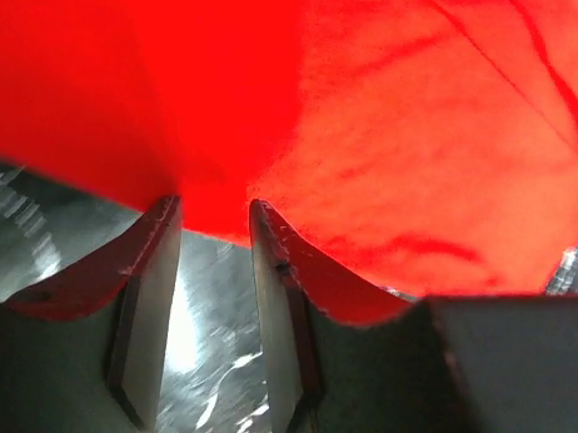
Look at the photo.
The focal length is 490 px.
- Is the red cloth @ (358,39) less than 100 mm from where the fingers end? Yes or no?
- Yes.
